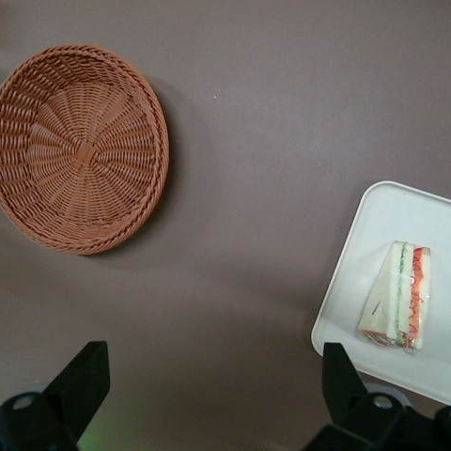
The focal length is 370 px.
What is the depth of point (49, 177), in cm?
56.9
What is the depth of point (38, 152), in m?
0.570
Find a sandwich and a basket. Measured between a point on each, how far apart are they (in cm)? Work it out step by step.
Sandwich: pixel (397, 296), depth ≈ 43.7 cm
Basket: pixel (75, 150), depth ≈ 55.4 cm
Offset in the image plane ≈ 48.6 cm
Depth offset = 55.4 - 43.7 = 11.7 cm
Straight-line distance = √(offset in the image plane² + depth offset²) = √(48.6² + 11.7²) = 50.0 cm
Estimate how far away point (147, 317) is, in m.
0.574
